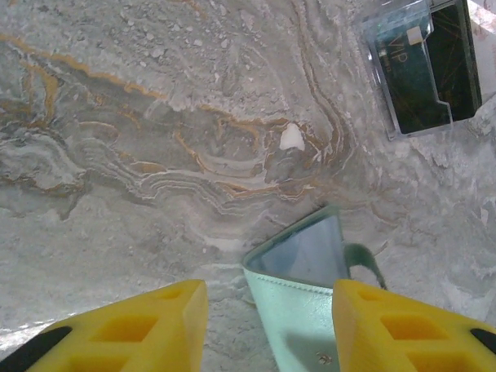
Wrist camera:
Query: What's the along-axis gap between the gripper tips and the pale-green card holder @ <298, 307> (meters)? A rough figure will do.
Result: Approximately 0.06 m.
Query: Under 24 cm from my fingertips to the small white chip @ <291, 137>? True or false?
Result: True.
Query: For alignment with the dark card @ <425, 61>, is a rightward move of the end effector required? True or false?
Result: True.
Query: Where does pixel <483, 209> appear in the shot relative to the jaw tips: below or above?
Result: In the shot, pixel <483, 209> is above the jaw tips.
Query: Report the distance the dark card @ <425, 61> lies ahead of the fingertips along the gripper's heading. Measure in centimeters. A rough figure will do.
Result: Approx. 17 cm.
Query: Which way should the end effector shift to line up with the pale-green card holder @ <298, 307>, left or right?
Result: Right, I think.
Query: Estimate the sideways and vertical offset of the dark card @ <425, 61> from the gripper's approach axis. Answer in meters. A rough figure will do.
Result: The in-plane displacement from the gripper axis to the dark card @ <425, 61> amounts to 0.11 m right and 0.05 m up.
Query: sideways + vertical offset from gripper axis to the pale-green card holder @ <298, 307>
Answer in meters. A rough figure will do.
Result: It's 0.02 m right and 0.07 m down in the gripper's frame.
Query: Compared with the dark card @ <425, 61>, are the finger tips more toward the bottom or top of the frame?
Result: The finger tips are nearer the bottom of the frame than the dark card @ <425, 61>.
